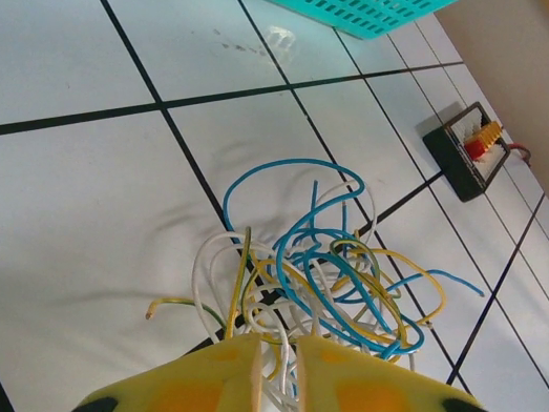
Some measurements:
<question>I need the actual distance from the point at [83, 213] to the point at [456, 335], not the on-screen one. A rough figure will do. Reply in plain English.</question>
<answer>0.23 meters or so.</answer>
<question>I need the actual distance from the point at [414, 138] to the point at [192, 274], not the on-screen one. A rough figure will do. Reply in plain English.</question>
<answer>0.25 meters or so.</answer>
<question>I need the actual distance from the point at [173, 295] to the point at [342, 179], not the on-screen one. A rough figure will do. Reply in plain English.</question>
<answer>0.14 meters or so.</answer>
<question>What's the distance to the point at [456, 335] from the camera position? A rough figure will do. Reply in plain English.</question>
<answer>It's roughly 0.26 meters from the lens.</answer>
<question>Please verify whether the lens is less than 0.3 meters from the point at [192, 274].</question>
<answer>Yes</answer>
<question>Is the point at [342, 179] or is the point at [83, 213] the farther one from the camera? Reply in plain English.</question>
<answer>The more distant is the point at [342, 179].</answer>
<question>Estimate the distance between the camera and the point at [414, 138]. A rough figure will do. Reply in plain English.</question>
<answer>0.35 meters or so.</answer>
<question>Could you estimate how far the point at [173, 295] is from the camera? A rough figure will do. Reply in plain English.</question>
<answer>I'd say 0.15 meters.</answer>
